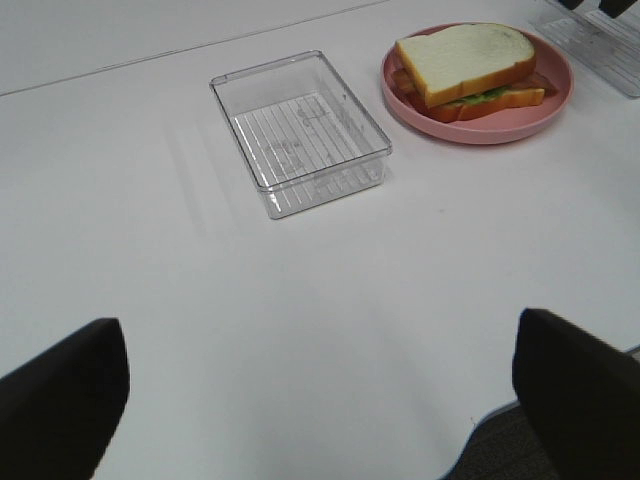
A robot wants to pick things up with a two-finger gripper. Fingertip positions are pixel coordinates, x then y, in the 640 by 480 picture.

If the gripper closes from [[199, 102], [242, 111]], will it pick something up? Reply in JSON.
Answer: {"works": true}

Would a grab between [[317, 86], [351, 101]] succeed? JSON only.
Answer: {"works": false, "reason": "slips"}

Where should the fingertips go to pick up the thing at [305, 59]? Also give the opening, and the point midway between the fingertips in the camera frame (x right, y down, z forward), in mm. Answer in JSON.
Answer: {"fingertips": [[226, 157], [251, 150]], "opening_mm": 27, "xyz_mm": [-83, -67, 513]}

